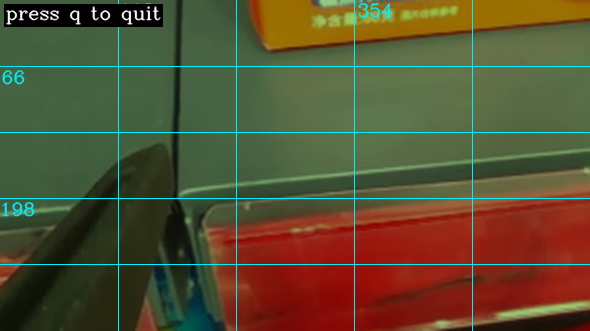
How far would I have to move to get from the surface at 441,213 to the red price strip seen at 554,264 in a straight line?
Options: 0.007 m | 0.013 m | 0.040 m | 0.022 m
0.040 m

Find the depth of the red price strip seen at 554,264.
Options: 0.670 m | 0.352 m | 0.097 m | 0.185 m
0.185 m

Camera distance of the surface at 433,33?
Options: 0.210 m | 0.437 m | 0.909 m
0.210 m

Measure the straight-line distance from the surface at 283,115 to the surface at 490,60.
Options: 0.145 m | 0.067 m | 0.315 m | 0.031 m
0.067 m

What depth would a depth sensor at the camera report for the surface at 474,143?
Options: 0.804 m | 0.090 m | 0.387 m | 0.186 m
0.186 m

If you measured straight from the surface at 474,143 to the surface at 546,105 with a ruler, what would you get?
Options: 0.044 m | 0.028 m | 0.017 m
0.028 m

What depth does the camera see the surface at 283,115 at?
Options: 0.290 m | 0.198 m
0.198 m

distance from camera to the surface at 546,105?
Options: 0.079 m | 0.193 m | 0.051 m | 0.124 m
0.193 m

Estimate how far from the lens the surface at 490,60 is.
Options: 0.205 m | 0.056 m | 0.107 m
0.205 m

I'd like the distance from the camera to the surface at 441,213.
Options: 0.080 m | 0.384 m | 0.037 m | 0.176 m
0.176 m

